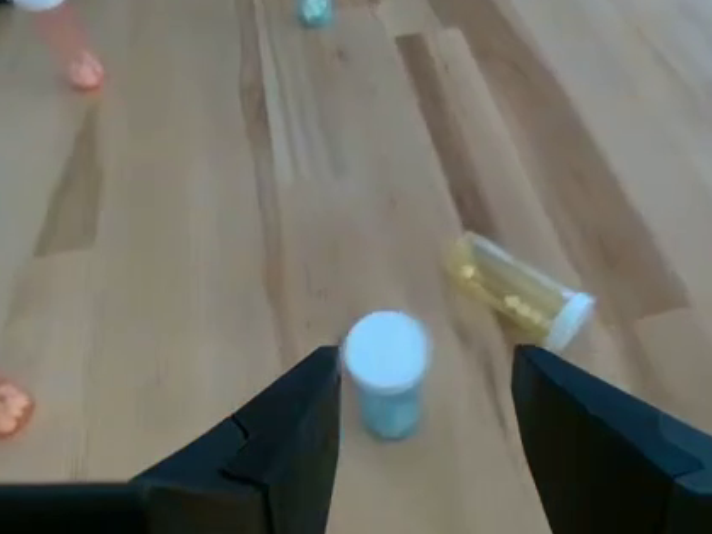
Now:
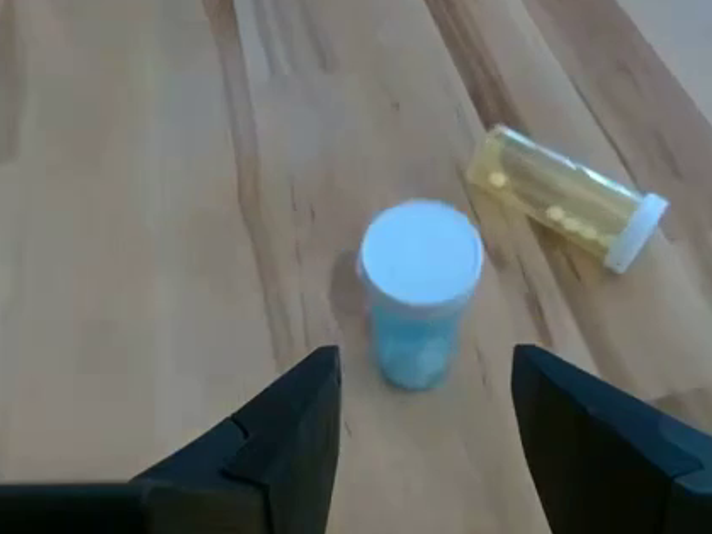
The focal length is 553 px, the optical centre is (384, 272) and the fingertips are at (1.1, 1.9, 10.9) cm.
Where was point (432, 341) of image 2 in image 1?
[403, 406]
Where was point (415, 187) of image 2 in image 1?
[404, 278]
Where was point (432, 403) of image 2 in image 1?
[406, 450]
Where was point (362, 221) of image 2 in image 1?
[361, 303]
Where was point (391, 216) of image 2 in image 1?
[368, 321]
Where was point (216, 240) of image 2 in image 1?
[246, 314]
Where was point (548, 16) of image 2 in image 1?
[521, 127]
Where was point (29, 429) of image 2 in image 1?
[105, 459]
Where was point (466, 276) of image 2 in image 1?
[421, 364]
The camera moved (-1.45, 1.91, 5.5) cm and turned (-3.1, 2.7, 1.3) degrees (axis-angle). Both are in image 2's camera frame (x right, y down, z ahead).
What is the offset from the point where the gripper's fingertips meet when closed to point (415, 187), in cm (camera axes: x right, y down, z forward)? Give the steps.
Same point in image 1: (404, 278)
Lens distortion: small
Corrected for the turn = (404, 278) rotated by (3.1, -2.7, -1.3) degrees = (378, 248)
Shift in y = 248 - 187 = 61 px
Pixels from centre = 248 - 272 = -24 px
Depth = (focal length * move down - pixels from centre * move ahead) / shift = (553 * 1.91 - (-24) * 5.5) / 61 = (1056.23 - (-132)) / 61 = 1188.23 / 61 = 19.5 cm
Right of the camera = (x - centre x) * depth / focal length = (415 - 384) * 19.5 / 553 = 1.1 cm
Down from the camera = (y - centre y) * depth / focal length = (187 - 272) * 19.5 / 553 = -3.0 cm
Offset = (right, down, depth) - fingertips = (1.1, -3.0, 19.5) - (1.1, 1.9, 10.9) = (0.0, -4.9, 8.6) cm
Between the fingers? no
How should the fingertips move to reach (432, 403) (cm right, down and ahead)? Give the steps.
Same point in image 1: (406, 450)
Lens distortion: small
Corrected for the turn = (406, 450) rotated by (3.1, -2.7, -1.3) degrees = (383, 417)
Shift in x = 383 - 432 = -49 px
Pixels from centre = 383 - 384 = -1 px
Depth = (focal length * move right - pixels from centre * move ahead) / shift = (553 * (-1.45) - (-1) * 5.5) / (-49) = (-801.85 - (-5.5)) / (-49) = -796.35 / (-49) = 16.3 cm
Right of the camera = (x - centre x) * depth / focal length = (432 - 384) * 16.3 / 553 = 1.4 cm
Down from the camera = (y - centre y) * depth / focal length = (403 - 272) * 16.3 / 553 = 3.9 cm
Offset = (right, down, depth) - fingertips = (1.4, 3.9, 16.3) - (1.1, 1.9, 10.9) = (0.3, 2.0, 5.4) cm
Between the fingers? no
